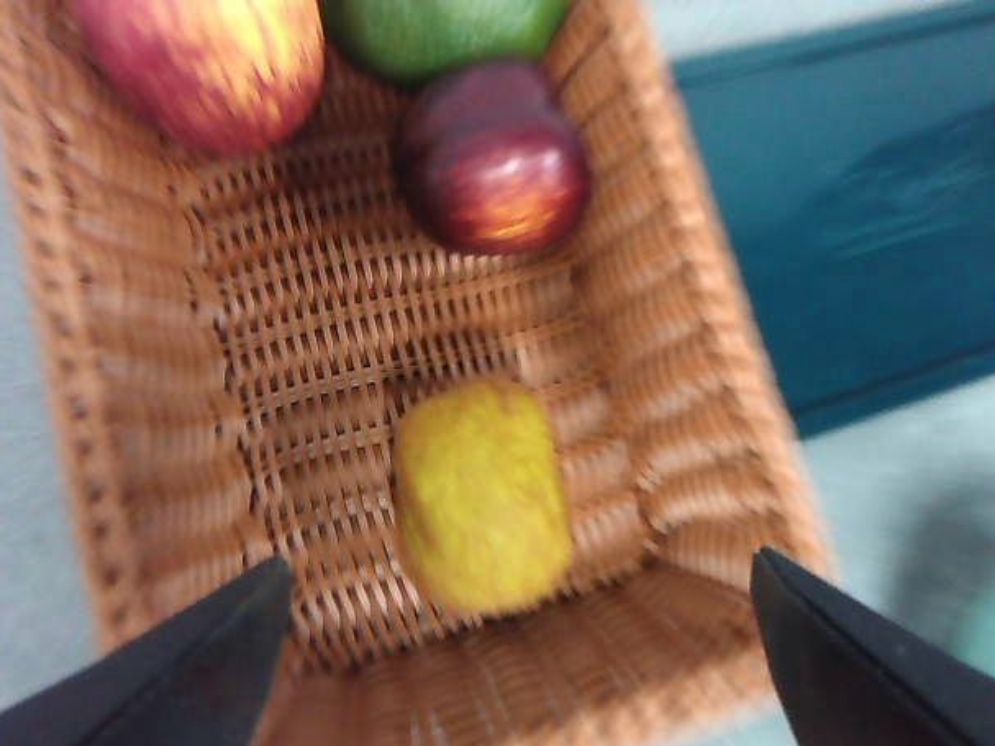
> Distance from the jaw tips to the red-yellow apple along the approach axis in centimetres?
12.9 centimetres
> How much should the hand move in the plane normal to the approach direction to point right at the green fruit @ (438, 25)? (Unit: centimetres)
left: 2.9 centimetres; up: 9.8 centimetres
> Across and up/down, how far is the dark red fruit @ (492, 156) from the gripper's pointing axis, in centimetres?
left: 1.1 centimetres; up: 5.9 centimetres
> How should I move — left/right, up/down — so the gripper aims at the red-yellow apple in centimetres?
left: 9.3 centimetres; up: 8.6 centimetres
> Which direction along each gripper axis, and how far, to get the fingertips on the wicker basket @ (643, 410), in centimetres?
right: 4.1 centimetres; down: 2.5 centimetres; forward: 13.6 centimetres
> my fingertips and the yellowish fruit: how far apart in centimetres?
8.8 centimetres
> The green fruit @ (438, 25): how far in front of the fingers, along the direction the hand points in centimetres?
16.3 centimetres
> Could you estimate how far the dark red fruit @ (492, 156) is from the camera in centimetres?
22.6 centimetres
